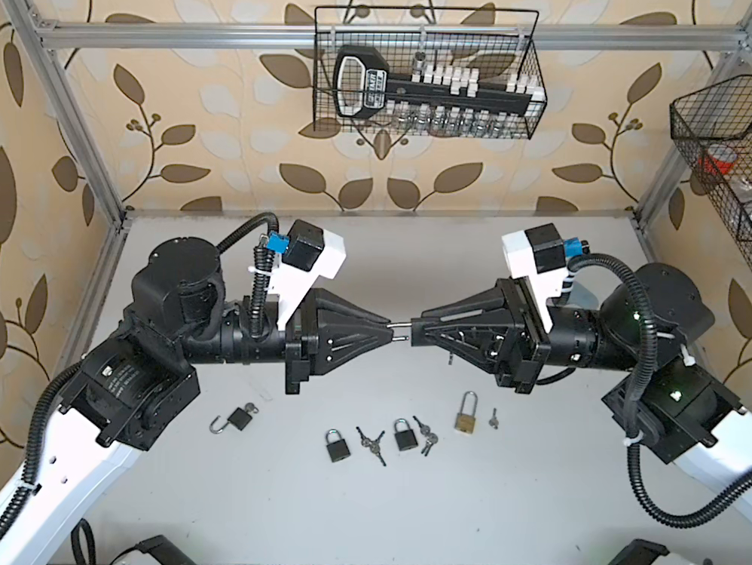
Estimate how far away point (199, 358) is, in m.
0.490
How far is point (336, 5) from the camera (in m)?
0.912
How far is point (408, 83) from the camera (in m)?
0.844
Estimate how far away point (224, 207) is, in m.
1.268
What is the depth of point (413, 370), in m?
0.523
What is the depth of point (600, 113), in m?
1.069
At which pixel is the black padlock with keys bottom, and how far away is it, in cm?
(338, 449), 89.3 cm
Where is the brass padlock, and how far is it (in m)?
(463, 422), 0.919 m
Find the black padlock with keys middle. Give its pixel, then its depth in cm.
(404, 438), 90.7 cm
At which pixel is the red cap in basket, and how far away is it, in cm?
(718, 159), 89.2 cm
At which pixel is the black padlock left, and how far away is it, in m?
(239, 419), 0.934 m
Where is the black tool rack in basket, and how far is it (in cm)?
(365, 84), 86.1 cm
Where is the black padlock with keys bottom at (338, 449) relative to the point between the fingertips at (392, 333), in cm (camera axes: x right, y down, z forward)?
-5.6, 22.9, 36.7
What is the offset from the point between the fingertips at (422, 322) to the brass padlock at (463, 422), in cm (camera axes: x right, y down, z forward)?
12.3, 20.3, 39.6
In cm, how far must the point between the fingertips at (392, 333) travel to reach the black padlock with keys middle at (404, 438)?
44.0
